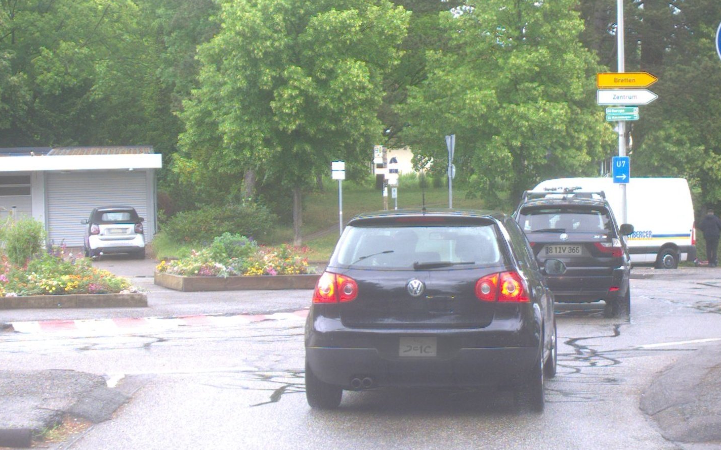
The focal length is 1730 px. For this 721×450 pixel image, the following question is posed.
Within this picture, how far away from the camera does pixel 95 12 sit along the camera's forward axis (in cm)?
7494

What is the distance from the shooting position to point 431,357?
11.8 m

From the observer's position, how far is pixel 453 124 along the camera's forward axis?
172 feet

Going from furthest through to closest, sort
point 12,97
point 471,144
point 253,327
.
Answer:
point 12,97 > point 471,144 > point 253,327

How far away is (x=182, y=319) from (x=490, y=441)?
1222cm

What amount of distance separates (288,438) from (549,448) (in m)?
1.75

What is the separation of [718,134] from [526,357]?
46.5 m

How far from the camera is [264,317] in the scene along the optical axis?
2362 cm

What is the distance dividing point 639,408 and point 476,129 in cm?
3915

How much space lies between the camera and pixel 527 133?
5095cm

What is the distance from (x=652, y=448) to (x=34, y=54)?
69.1m

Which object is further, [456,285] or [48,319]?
[48,319]

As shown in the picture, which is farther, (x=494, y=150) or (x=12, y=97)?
(x=12, y=97)

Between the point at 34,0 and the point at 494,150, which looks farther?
the point at 34,0

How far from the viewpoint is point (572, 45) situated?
52.7 m

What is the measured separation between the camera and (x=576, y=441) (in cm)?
1119

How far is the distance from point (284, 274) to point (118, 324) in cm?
688

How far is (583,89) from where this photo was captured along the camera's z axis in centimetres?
5203

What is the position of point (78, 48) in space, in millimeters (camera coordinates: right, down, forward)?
(-11660, -7257, 71680)

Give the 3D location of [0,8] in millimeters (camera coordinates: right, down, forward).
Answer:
(-14854, -8860, 71409)

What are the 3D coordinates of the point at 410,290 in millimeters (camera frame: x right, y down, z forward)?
(342, 451, 11939)

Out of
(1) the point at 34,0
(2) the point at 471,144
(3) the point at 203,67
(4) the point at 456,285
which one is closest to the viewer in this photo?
(4) the point at 456,285

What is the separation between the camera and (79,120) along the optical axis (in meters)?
72.6
